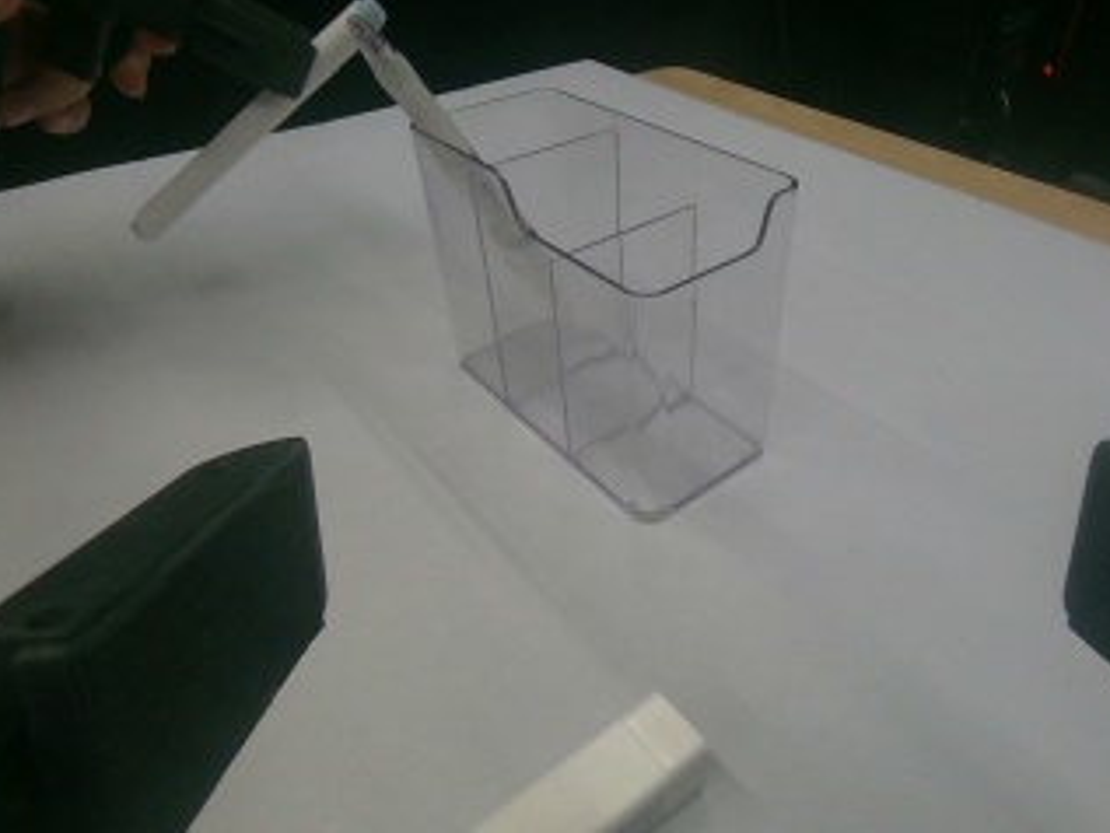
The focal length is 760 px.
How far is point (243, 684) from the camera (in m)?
0.071
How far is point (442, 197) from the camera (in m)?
0.264
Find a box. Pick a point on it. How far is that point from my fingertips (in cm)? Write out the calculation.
Where the fingertips would meet: pixel (669, 457), depth ≈ 11.2 cm
Box: pixel (667, 337), depth ≈ 20.9 cm
Ahead = object depth - fingertip depth = 20.9 - 11.2 = 9.7 cm
Right of the fingertips ≈ 0.7 cm
Down from the fingertips ≈ -2.7 cm
Total distance = √(ahead² + right² + down²) = √(9.7² + 0.7² + (-2.7)²) = 10.1 cm
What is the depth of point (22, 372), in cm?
33.1
